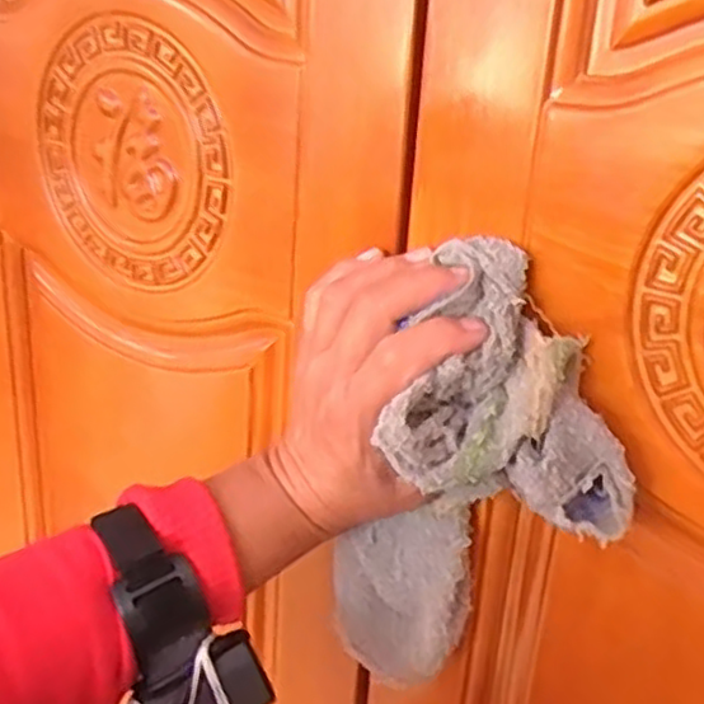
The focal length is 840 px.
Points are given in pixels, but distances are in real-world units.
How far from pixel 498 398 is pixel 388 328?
55mm

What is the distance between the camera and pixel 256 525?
15.68 inches

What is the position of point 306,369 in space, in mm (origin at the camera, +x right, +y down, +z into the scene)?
(-21, 8, 396)

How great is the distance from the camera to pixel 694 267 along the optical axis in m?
0.322

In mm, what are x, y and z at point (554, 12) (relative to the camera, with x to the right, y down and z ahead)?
(81, -135, 331)

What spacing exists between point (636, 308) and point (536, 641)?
0.633ft

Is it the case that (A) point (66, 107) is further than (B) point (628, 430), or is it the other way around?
(A) point (66, 107)

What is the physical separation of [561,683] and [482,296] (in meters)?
0.217

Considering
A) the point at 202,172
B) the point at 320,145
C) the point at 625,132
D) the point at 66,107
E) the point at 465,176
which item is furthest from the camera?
the point at 66,107

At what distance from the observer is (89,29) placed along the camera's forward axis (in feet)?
1.589

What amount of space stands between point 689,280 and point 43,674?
11.68 inches

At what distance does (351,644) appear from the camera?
45.7 cm

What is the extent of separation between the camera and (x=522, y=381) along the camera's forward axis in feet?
1.131

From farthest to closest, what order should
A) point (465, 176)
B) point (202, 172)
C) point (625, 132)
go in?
1. point (202, 172)
2. point (465, 176)
3. point (625, 132)

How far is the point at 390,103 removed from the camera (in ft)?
1.326

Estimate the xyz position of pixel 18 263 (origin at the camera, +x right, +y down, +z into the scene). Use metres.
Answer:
(-0.246, -0.065, 0.633)

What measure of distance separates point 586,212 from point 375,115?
122 millimetres

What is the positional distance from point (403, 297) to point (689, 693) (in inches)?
8.88

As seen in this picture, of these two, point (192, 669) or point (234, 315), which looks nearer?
point (192, 669)

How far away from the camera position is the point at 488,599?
1.426 ft

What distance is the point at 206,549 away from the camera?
38.2 centimetres

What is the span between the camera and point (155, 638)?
379 millimetres
